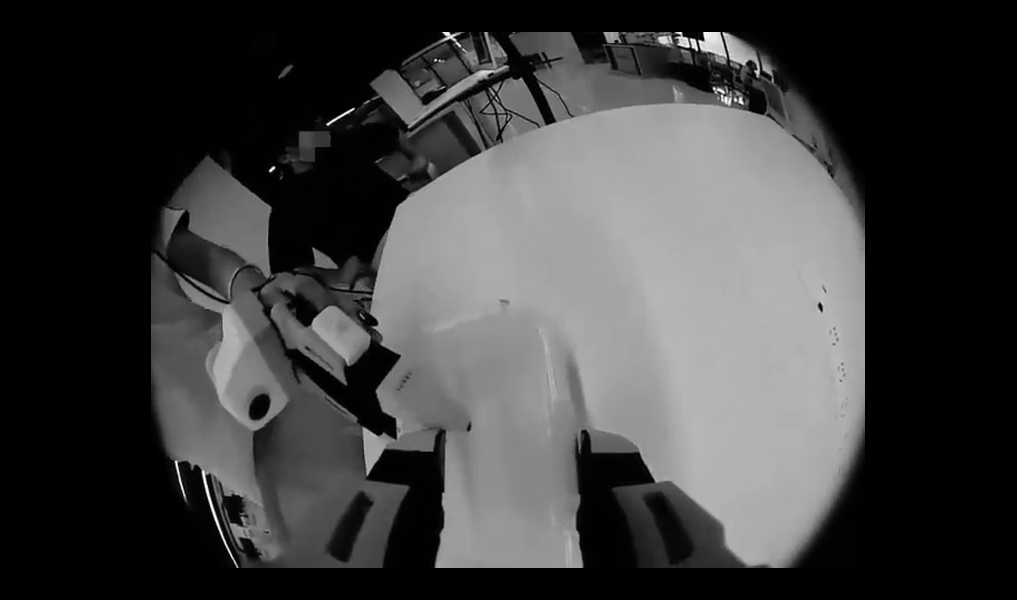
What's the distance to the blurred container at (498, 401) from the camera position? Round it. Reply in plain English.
It's about 7 inches away.

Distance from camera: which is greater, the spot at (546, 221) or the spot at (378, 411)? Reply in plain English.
I think the spot at (546, 221).

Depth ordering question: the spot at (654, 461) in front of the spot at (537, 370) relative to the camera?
yes

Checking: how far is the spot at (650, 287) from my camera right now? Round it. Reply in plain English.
Somewhere near 7 inches.

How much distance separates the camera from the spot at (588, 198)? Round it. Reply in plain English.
Roughly 9 inches from the viewpoint.

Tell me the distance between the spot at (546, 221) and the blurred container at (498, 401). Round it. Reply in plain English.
Around 8 inches.

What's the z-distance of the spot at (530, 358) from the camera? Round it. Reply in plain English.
About 8 inches.

